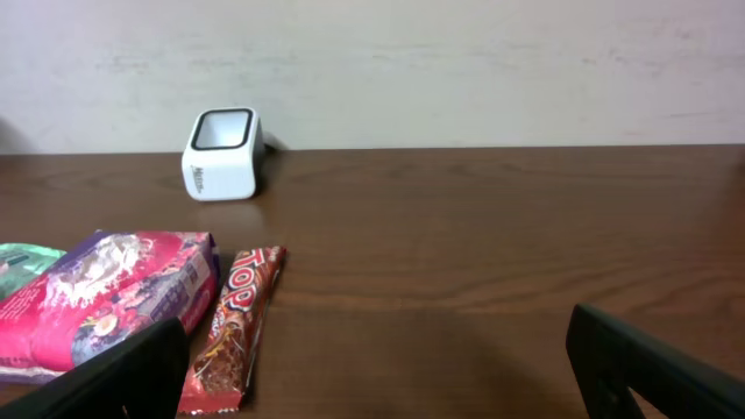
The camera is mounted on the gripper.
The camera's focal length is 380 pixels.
Prompt: What side-to-side motion aligns the claw with the teal wrapper packet?
Response: Should be 12.0 inches left.

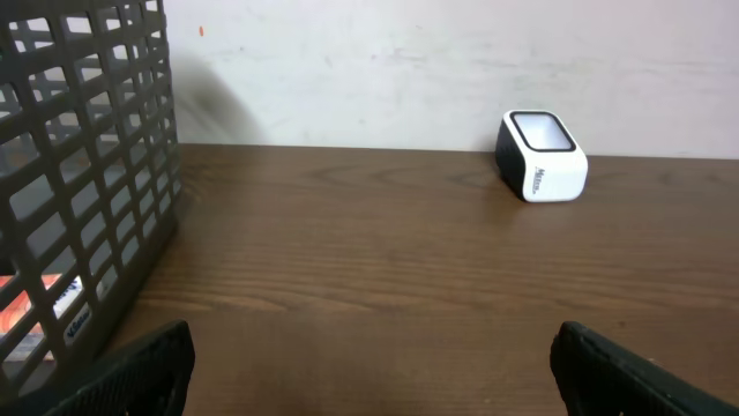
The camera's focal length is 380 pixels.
Prompt: What side-to-side motion aligns the claw with the basket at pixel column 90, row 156?
Response: Should be 6.6 inches left.

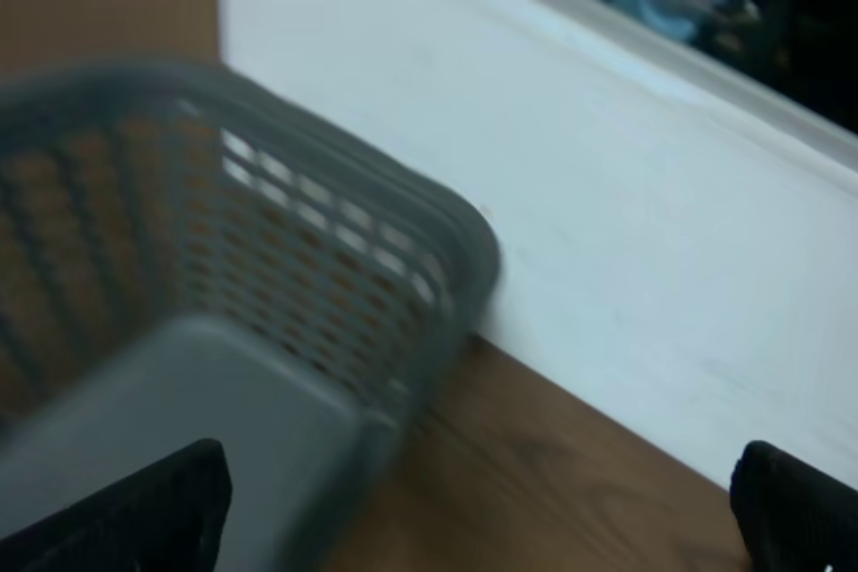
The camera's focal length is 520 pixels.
Prompt: What side-to-side motion aligns the claw with the basket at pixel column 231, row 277?
Response: Should be 8.9 inches left.

